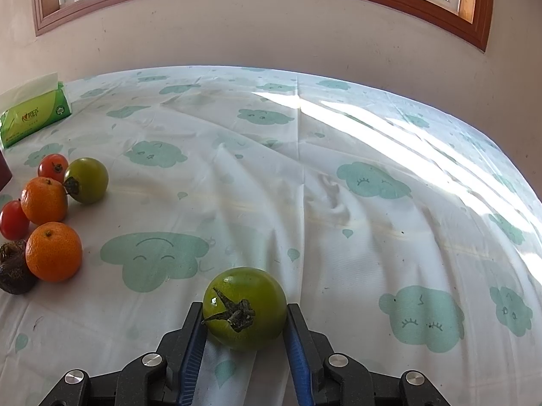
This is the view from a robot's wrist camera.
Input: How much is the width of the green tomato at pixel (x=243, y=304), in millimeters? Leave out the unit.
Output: 35
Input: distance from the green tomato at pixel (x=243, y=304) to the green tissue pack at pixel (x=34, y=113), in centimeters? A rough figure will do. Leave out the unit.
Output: 43
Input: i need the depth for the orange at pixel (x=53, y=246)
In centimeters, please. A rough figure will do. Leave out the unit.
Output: 12
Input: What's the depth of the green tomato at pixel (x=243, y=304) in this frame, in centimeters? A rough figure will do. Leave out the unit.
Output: 10
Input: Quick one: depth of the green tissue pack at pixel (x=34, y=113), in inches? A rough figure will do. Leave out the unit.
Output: 11
